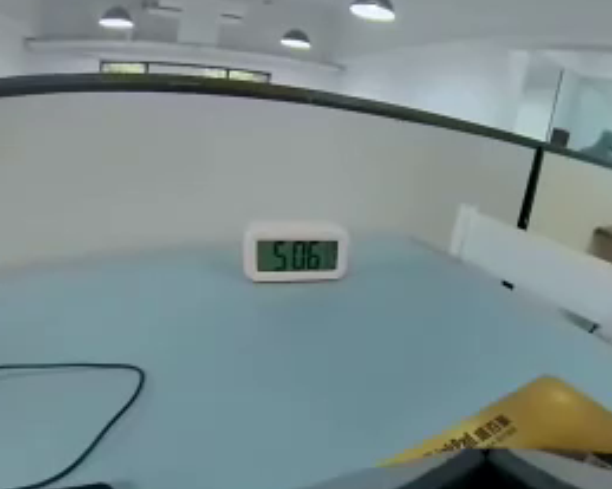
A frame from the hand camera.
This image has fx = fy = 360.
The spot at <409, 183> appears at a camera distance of 76cm.
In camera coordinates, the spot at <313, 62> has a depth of 668cm.
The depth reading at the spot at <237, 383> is 32cm.
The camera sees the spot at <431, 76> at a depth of 472cm.
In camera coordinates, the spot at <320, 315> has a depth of 43cm.
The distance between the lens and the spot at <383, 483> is 8cm.
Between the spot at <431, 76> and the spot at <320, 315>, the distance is 524cm.
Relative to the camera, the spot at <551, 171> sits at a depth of 91cm.
